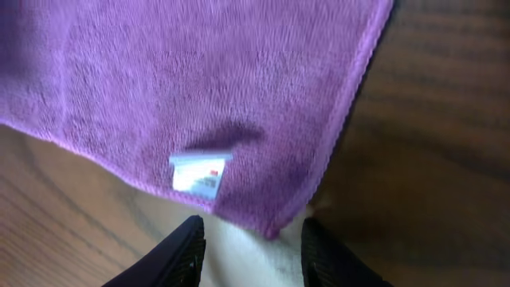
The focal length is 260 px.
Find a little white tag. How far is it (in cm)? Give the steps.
Position in the image: (199, 167)
Edges: (200, 152), (200, 195)
Apparent size = 195 - 152 = 43 px
Actual size ~ 1.7 cm
Distance from the camera = focal length * actual size / apparent size = 260 * 1.7 / 43 = 10.3 cm
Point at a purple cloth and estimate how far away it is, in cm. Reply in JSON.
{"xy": [142, 80], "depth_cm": 11.2}
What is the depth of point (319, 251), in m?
0.07
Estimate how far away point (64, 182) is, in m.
0.15
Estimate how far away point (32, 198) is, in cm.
16.5
